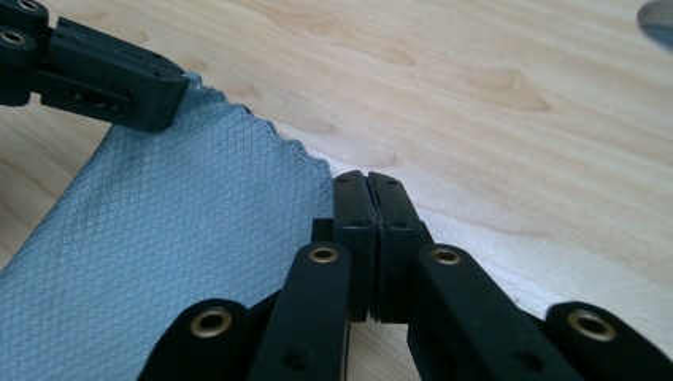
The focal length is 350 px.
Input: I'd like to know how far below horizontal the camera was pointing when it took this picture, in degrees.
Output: ~62 deg
